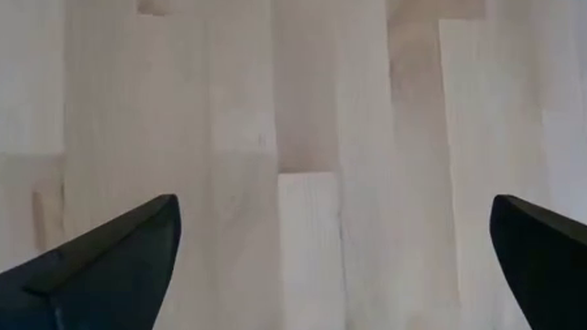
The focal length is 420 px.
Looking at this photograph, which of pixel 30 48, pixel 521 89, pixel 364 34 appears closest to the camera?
pixel 30 48

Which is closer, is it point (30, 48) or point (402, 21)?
point (30, 48)

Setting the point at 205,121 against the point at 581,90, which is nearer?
the point at 205,121

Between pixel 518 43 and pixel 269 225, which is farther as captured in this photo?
pixel 518 43

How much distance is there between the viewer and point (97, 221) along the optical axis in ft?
0.910

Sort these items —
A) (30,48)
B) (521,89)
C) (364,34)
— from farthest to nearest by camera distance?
1. (521,89)
2. (364,34)
3. (30,48)

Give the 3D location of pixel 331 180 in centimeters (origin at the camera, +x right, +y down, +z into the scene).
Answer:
(2.9, 1.1, 31.5)

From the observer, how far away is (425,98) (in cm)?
33.7

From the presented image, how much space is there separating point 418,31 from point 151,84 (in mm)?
212

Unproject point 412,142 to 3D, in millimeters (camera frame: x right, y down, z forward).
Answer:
(94, -18, 332)

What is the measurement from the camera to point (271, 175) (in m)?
0.305

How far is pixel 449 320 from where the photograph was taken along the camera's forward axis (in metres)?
0.328

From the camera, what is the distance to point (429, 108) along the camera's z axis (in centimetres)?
33.8

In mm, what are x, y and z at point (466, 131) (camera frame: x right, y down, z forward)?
(142, -28, 344)

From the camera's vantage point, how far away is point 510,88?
14.04 inches

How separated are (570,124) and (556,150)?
0.096 ft

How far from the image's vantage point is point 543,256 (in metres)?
0.090

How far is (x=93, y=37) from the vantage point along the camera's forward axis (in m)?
0.284

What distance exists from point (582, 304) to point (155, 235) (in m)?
0.085

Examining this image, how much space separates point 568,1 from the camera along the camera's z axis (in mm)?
378

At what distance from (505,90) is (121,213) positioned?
0.318 m

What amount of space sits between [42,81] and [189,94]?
0.095 metres

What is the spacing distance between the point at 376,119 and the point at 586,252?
25.4 centimetres
